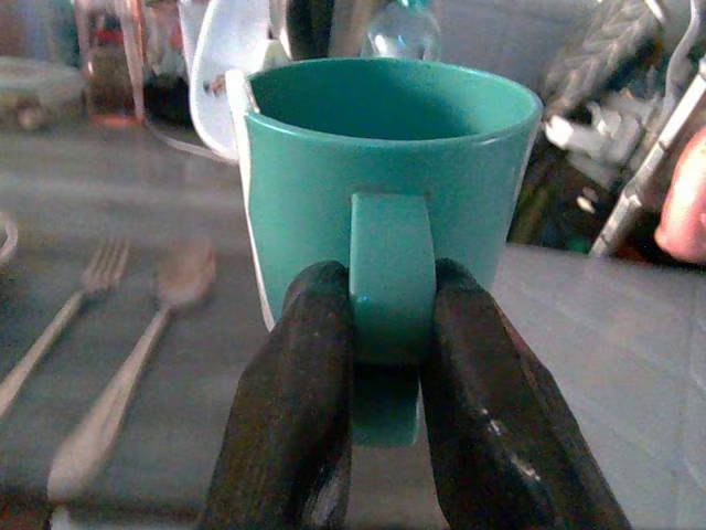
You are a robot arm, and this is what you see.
Estimate the distance from the camera to the teal mug near 385,188. I need it in cm.
=> 9.1
Now find how far the teal mug near 385,188 is from the surface at 59,420. I need it in cm.
=> 20.9
Tell me how far into the scene the surface at 472,112 sits, measured from the camera. I need it in cm.
=> 15.6
The surface at 59,420 — depth, in cm?
=> 21.1
Tell me which of the surface at 81,415 and the surface at 623,319 is more distant from the lens.
=> surface at 623,319
how far away is the surface at 193,404 from the camera in this shot
I need it in cm.
=> 22.9
How far from the camera would you say the surface at 385,299 is, in cm?
=> 7.4
